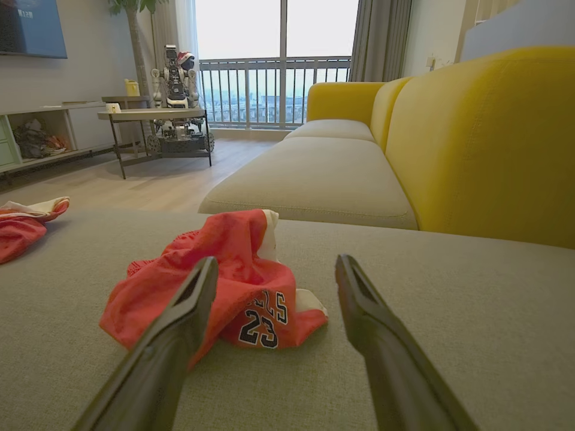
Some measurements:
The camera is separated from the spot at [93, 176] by 2257 mm.
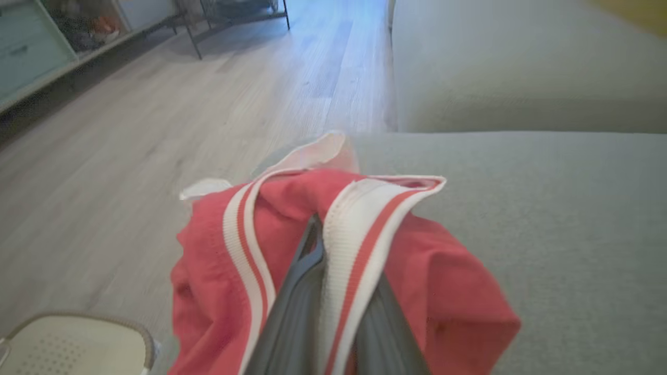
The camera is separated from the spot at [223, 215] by 107 mm.
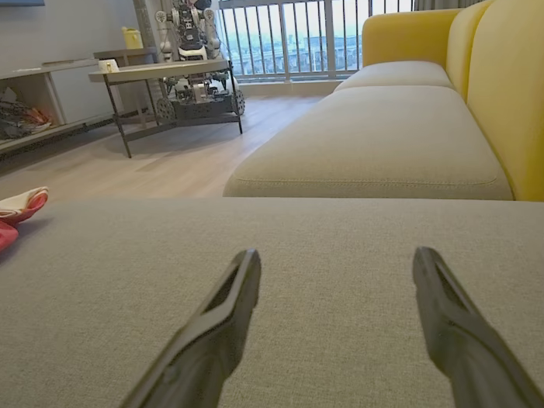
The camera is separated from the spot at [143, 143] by 2672 mm.
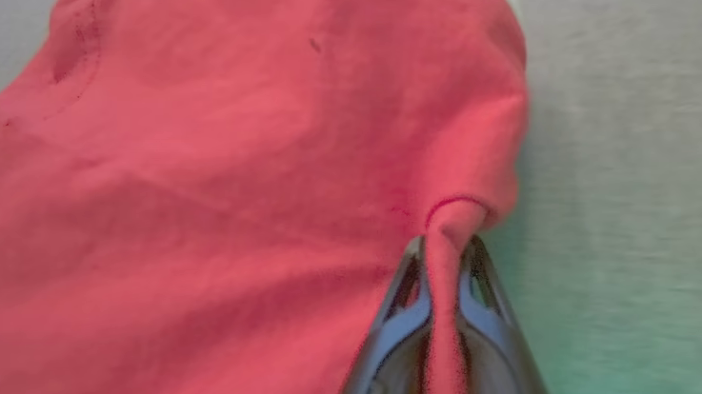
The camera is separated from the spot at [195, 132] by 133 mm.
